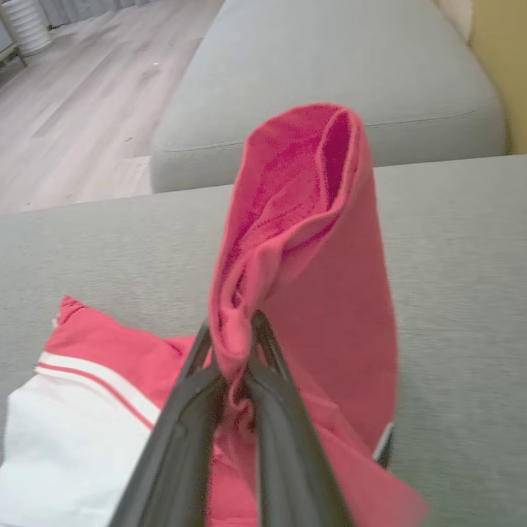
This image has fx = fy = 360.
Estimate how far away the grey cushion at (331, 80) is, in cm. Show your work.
Real span: about 50.5 cm
Opposite edges: (172, 98), (478, 65)
Apparent span = sqrt((478 - 172)^2 + (98 - 65)^2) = 308 px
Depth = focal length * real span / apparent span = 360 * 50.5 / 308 = 59.0 cm
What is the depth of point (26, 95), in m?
2.123
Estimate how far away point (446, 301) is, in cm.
25.1
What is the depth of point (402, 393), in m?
0.219
